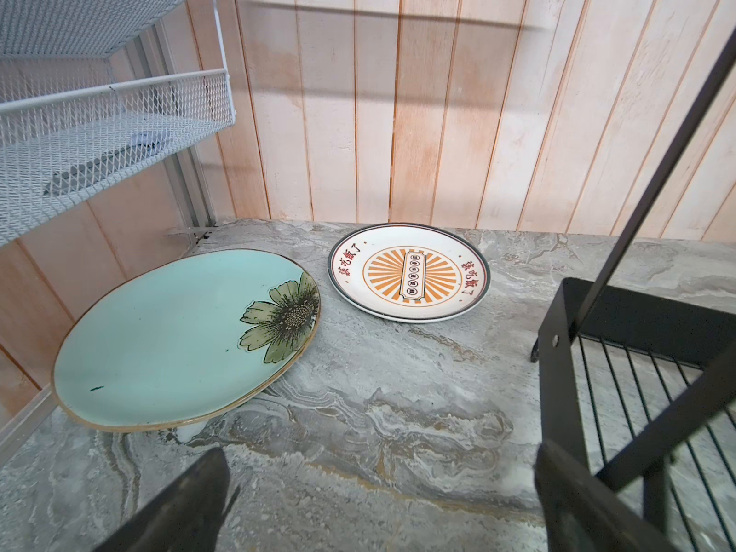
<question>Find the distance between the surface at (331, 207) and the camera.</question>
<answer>0.479 m</answer>
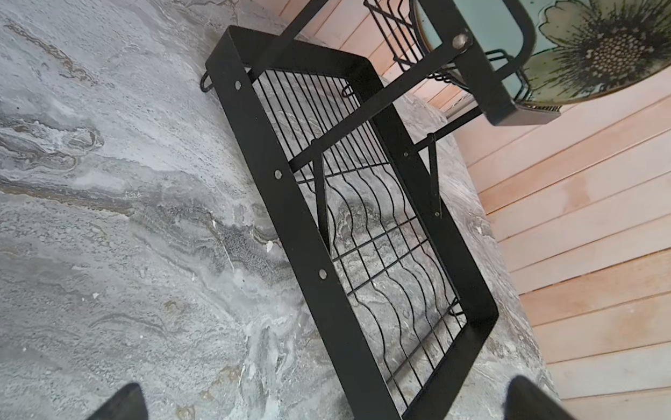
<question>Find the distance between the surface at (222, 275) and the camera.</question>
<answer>0.324 m</answer>
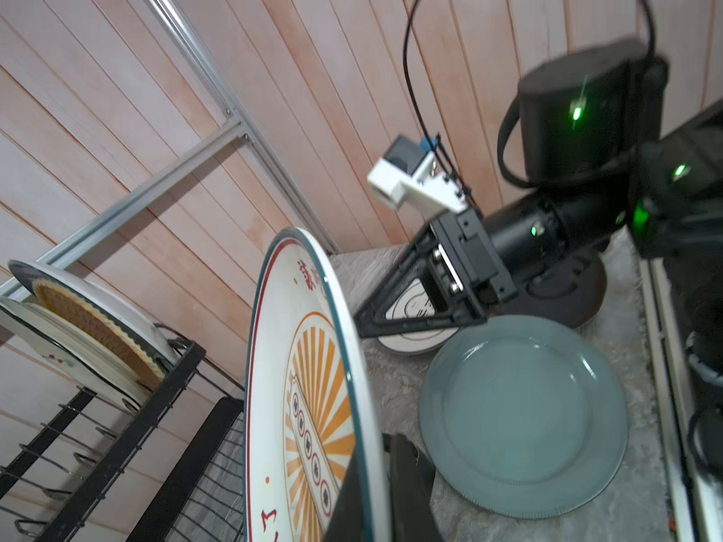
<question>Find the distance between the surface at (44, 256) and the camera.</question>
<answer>0.483 m</answer>
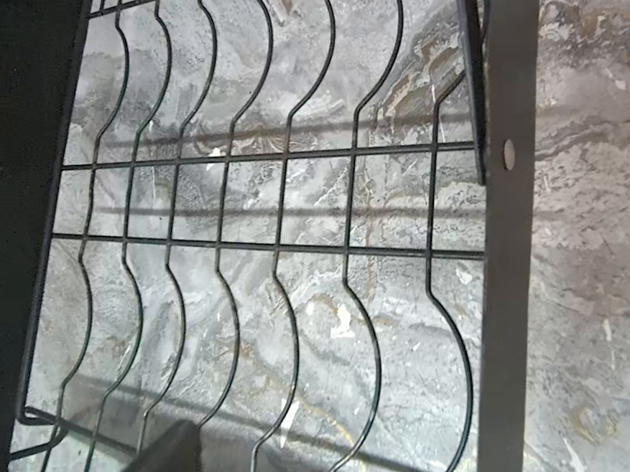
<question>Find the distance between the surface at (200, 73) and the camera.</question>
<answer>0.291 m</answer>
